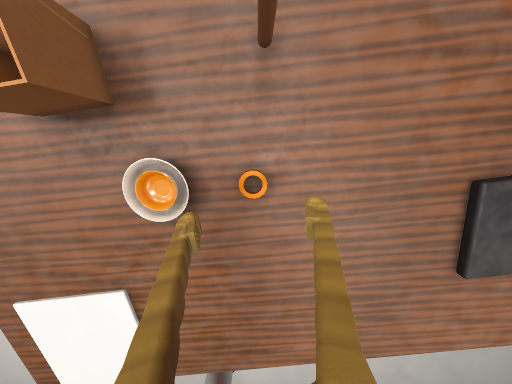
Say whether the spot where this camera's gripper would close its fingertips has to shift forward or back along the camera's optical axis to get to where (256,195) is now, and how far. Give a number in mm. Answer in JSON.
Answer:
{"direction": "forward", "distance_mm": 186}

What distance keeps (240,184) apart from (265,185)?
0.048 metres

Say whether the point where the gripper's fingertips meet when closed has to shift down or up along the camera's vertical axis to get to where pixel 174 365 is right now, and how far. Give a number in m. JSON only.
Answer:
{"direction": "down", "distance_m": 0.036}

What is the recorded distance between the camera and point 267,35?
0.885ft

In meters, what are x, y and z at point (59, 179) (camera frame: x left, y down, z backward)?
(0.395, -0.025, -0.367)

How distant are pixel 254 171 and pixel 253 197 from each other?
5.1cm

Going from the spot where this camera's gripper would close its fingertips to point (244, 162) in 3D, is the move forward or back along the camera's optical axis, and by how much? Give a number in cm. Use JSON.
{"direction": "forward", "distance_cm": 18.3}

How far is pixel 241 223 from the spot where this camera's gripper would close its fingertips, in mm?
224

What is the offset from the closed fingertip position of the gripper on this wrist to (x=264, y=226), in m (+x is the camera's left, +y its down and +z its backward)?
(-0.022, 0.052, -0.219)

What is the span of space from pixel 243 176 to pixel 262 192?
48 mm

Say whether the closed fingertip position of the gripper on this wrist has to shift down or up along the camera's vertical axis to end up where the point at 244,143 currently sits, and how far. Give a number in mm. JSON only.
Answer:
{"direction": "up", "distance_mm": 114}

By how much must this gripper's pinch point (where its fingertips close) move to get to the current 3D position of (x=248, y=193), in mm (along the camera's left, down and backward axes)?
(11, -19, -185)

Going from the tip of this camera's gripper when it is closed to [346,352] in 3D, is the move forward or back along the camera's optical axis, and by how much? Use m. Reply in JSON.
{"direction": "back", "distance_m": 0.123}

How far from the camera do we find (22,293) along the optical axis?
44.2 centimetres

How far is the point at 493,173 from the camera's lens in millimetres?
357

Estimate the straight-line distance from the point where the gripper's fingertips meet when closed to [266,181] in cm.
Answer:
18.5

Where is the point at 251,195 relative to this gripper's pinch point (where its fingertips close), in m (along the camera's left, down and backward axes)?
(0.005, -0.015, -0.186)

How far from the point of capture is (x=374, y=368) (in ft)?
6.112

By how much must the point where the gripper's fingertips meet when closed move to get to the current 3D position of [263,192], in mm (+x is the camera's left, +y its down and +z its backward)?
(-18, -21, -184)

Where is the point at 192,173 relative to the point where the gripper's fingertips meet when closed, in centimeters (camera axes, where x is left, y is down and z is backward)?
(12.2, -5.9, -19.0)
